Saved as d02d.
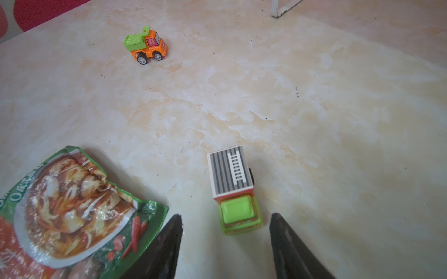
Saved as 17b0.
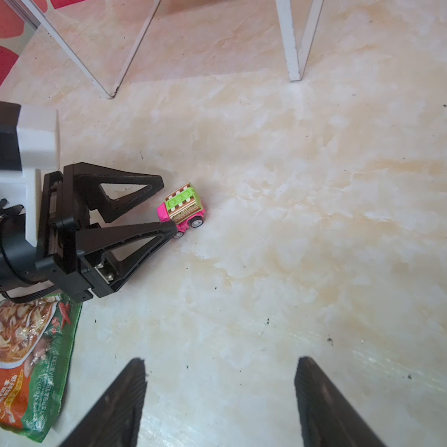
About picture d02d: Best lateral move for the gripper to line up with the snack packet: left.
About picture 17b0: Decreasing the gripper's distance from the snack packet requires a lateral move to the left.
